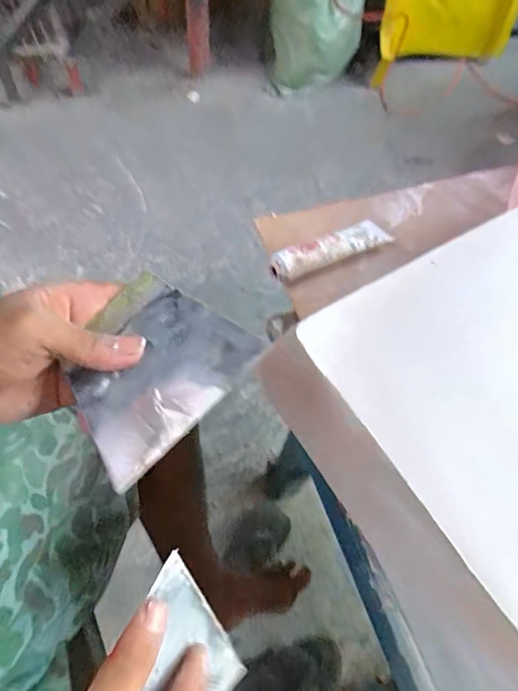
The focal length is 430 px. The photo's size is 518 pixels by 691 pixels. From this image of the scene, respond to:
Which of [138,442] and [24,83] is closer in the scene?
[138,442]

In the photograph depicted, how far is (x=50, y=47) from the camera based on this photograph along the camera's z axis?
1.842 meters

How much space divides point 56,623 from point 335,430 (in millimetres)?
284

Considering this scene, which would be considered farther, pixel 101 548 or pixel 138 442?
pixel 101 548

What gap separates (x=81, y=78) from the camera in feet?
6.288

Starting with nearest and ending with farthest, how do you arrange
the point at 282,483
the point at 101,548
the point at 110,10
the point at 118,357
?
1. the point at 118,357
2. the point at 101,548
3. the point at 282,483
4. the point at 110,10

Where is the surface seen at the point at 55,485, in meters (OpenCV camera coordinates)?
(-0.177, 0.121, 0.376)

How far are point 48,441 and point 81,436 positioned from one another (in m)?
0.030

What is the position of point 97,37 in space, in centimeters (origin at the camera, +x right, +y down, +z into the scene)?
(-77.0, -146.7, 206.2)

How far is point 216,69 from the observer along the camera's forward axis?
191.9cm

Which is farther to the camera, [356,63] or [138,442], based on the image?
[356,63]

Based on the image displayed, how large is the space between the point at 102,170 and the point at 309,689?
1.820 m

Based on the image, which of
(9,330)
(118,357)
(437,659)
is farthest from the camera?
(437,659)

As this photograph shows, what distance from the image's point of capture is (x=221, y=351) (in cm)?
25.8

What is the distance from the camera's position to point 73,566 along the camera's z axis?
0.393m

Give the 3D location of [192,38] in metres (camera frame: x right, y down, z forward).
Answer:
(-0.291, -1.351, 1.908)

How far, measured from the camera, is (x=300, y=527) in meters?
1.061

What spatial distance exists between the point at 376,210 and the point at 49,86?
1.904m

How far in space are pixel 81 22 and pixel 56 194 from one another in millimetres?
1079

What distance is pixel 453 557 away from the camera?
0.253m

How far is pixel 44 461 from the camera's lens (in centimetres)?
37.5

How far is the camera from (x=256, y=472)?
43.98 inches

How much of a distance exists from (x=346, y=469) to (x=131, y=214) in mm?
1536
